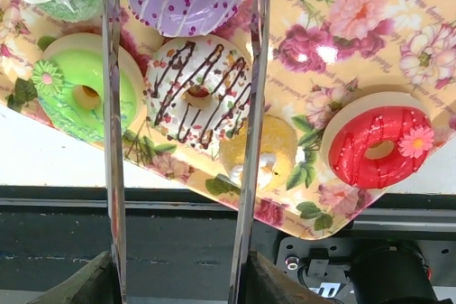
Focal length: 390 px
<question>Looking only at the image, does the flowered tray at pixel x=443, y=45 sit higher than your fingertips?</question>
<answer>Yes.</answer>
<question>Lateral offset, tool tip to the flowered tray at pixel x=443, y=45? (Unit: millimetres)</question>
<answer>It comes to 158 mm to the right.</answer>
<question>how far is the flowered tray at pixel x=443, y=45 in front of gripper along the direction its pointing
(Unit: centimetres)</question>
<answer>Approximately 14.2 cm.</answer>
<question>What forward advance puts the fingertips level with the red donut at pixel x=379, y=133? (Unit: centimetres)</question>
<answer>10.9 cm.</answer>
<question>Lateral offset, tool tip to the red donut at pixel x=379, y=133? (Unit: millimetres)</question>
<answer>Roughly 123 mm to the right for the red donut at pixel x=379, y=133.</answer>
